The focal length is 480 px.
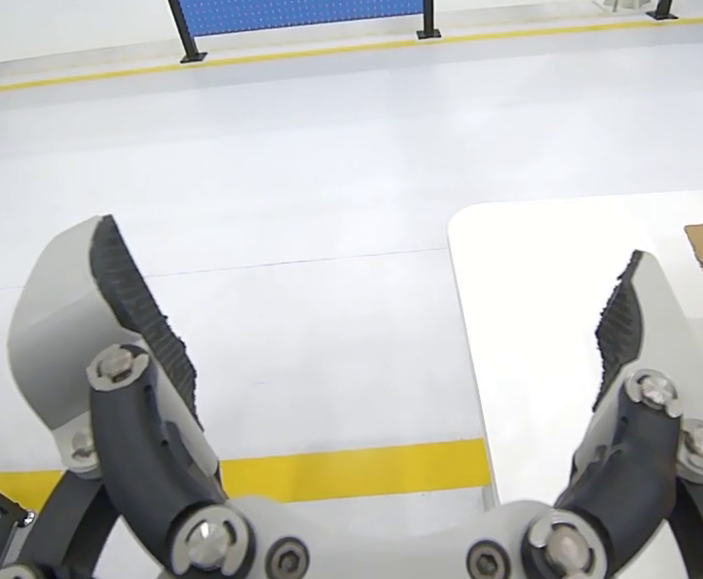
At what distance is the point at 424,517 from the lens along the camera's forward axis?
96.7 centimetres

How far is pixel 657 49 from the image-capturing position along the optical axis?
218.1 centimetres

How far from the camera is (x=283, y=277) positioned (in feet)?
4.583

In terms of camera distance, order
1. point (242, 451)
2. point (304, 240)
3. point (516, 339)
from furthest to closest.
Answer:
point (304, 240)
point (242, 451)
point (516, 339)

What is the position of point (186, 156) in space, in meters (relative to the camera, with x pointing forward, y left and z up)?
(1.884, 0.660, 0.529)

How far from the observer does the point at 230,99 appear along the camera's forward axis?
7.193 feet

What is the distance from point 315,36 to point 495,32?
1025 mm

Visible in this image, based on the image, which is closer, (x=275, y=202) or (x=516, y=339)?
(x=516, y=339)

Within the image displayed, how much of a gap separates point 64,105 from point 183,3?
81.8 cm

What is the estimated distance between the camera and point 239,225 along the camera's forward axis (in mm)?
1570

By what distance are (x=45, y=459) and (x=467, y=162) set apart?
1.492 m

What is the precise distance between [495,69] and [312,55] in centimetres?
98.7

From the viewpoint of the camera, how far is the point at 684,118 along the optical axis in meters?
1.744

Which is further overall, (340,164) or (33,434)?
(340,164)

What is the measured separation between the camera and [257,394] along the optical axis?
1169 millimetres

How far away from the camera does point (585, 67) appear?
82.93 inches

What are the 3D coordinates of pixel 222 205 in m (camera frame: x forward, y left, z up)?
(1.651, 0.446, 0.291)

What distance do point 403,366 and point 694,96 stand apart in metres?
1.809

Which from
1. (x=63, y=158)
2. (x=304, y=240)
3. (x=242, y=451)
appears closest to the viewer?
(x=242, y=451)

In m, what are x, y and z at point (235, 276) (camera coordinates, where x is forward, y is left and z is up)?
(1.423, 0.339, 0.041)

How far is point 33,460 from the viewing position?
1.121 m

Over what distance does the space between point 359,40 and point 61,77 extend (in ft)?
5.596

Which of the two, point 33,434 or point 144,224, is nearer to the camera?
point 33,434
